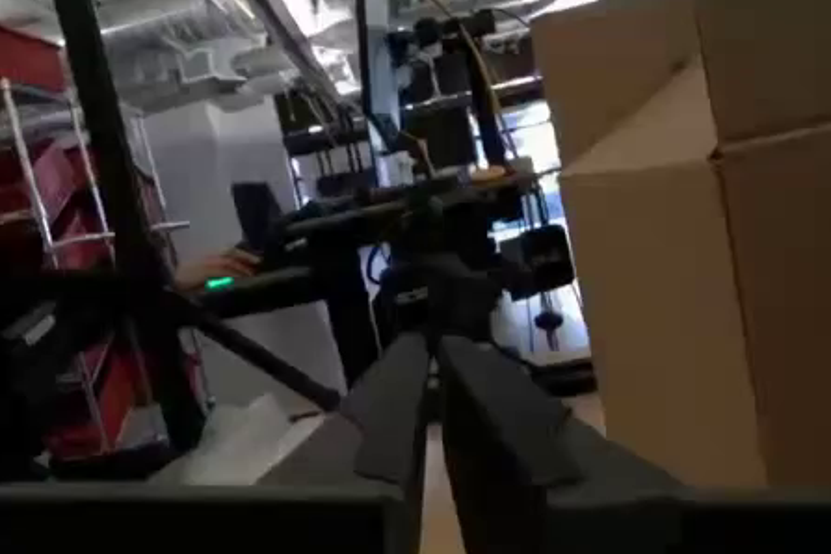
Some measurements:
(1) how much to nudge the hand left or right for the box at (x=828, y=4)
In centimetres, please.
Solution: 14.3 centimetres right.
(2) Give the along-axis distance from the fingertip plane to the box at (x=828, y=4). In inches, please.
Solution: 4.8 inches.
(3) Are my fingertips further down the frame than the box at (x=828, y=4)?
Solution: Yes.
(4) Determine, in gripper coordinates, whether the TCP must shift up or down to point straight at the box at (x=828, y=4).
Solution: Up.
